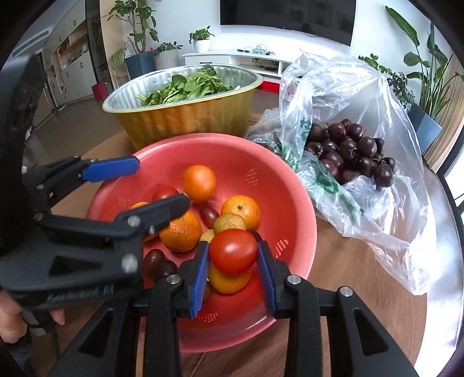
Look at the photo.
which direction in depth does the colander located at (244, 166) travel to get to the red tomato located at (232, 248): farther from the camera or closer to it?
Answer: closer
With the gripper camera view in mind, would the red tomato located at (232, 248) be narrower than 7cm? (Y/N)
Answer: Y
